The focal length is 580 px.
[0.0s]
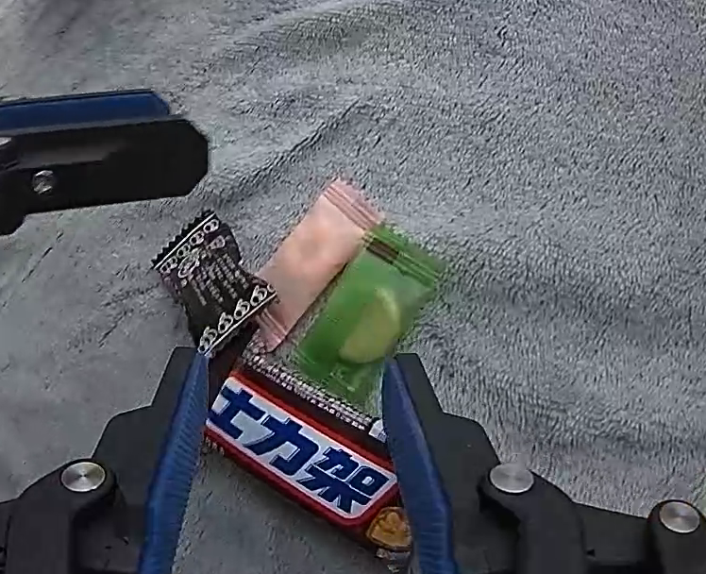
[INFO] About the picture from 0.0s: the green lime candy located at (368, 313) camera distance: 5.9 inches.
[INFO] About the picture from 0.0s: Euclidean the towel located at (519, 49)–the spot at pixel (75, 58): 8.3 inches.
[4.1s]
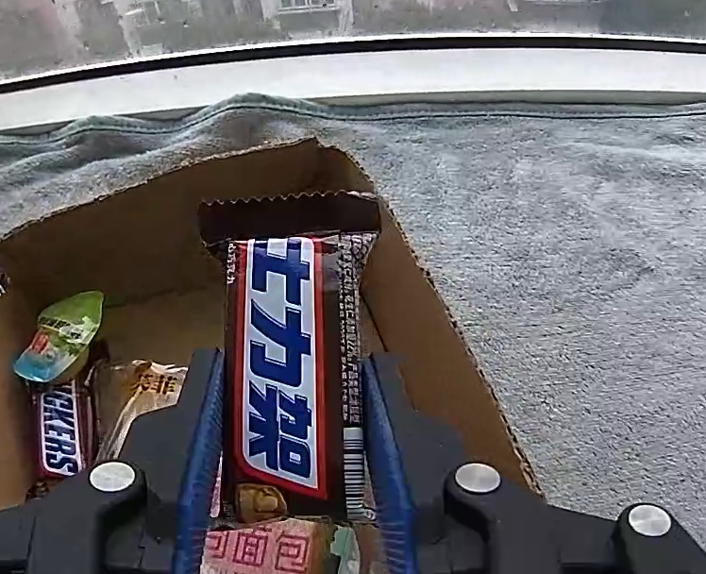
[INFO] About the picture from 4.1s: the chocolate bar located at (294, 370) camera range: 4.3 inches.
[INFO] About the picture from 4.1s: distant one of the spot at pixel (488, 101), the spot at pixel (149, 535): The spot at pixel (488, 101).
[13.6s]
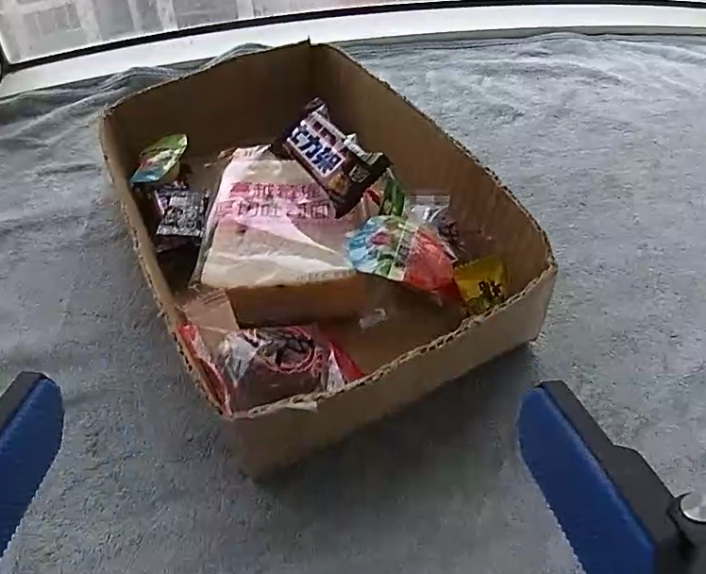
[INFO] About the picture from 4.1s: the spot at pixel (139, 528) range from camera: 2.8 inches.
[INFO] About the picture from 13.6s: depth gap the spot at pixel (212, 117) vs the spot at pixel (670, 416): 5.1 inches.
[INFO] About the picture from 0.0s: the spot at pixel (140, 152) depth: 4.7 inches.
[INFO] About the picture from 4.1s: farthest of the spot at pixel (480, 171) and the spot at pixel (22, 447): The spot at pixel (480, 171).
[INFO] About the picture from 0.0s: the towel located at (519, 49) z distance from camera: 6.2 inches.
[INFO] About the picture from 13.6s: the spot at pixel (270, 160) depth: 13.0 inches.
